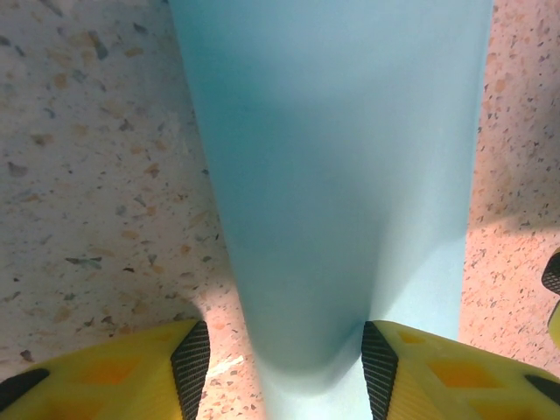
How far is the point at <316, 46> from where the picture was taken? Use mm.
76

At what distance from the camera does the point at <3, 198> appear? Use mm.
63

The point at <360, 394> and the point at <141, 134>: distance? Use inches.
4.7

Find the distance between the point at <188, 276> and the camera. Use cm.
8.5

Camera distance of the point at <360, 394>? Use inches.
5.0

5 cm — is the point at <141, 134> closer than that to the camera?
No

